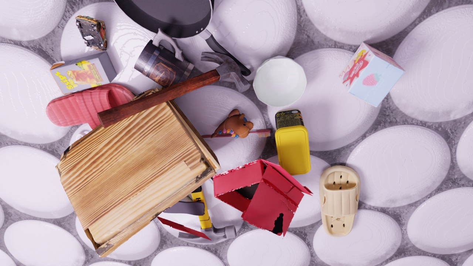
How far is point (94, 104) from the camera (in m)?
0.80
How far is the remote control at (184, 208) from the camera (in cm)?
93.9
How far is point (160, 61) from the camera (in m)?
0.70
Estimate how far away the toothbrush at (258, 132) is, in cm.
87.1
